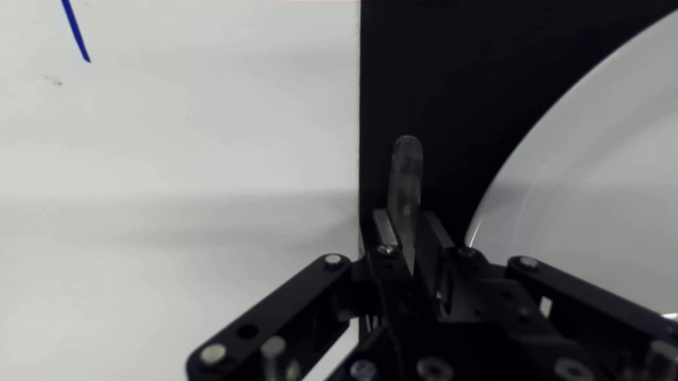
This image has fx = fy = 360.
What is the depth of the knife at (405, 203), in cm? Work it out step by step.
Physical span ≈ 1.5 cm
Edge pixels: (387, 202), (419, 205)
Apparent span = √((419 - 387)² + (205 - 202)²) = 32 px
Distance from the camera = focal length × physical span / apparent span = 360 × 1.5 / 32 = 16.9 cm
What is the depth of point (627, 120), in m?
0.14
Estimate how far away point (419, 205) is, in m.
0.16
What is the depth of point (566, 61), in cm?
13.8
